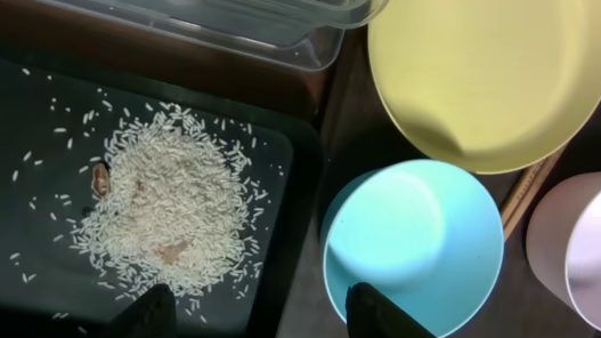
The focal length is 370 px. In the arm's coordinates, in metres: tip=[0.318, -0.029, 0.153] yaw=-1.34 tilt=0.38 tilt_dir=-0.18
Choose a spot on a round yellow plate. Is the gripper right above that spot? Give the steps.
Round yellow plate: pixel (495, 34)
Going straight down, the gripper lands at: (219, 197)
Gap right in the picture ≈ 0.196 m
Gap up in the picture ≈ 0.115 m
Picture right, in the arm's axes = (cos(yaw), sin(yaw)) = (cos(-1.34), sin(-1.34)) = (0.229, -0.973)
Picture up, in the arm's axes = (-sin(yaw), cos(yaw)) = (0.973, 0.229)
Move = gap right · picture right + gap up · picture up = 0.196 · (0.229, -0.973) + 0.115 · (0.973, 0.229) = (0.157, -0.164) m
New position = tip + move = (0.318, -0.029) + (0.157, -0.164) = (0.475, -0.193) m
Length of the move = √(0.157² + (-0.164)²) = 0.227 m
Lined up (within 0.02 m)? 0.227 ≥ 0.02, so no
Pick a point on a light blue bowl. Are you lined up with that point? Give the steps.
Light blue bowl: pixel (413, 230)
Going straight down, the gripper lands at: (219, 197)
Gap right in the picture ≈ 0.142 m
Gap up in the picture ≈ -0.026 m
Picture right, in the arm's axes = (cos(yaw), sin(yaw)) = (cos(-1.34), sin(-1.34)) = (0.229, -0.973)
Picture up, in the arm's axes = (-sin(yaw), cos(yaw)) = (0.973, 0.229)
Move = gap right · picture right + gap up · picture up = 0.142 · (0.229, -0.973) + (-0.026) · (0.973, 0.229) = (0.007, -0.144) m
New position = tip + move = (0.318, -0.029) + (0.007, -0.144) = (0.325, -0.173) m
Length of the move = √(0.007² + (-0.144)²) = 0.144 m
Lined up (within 0.02 m)? 0.144 ≥ 0.02, so no
